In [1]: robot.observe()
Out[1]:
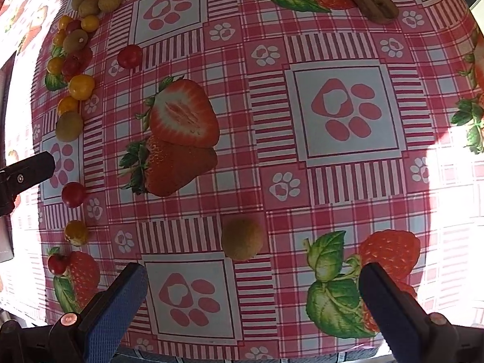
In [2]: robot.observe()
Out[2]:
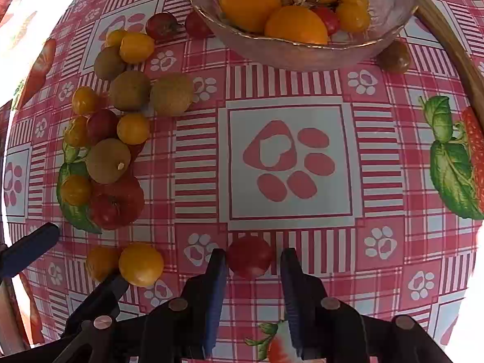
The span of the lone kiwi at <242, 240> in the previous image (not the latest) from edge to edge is 2.5 centimeters.
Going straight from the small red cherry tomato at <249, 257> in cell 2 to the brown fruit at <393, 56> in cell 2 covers 13.9 centimeters.
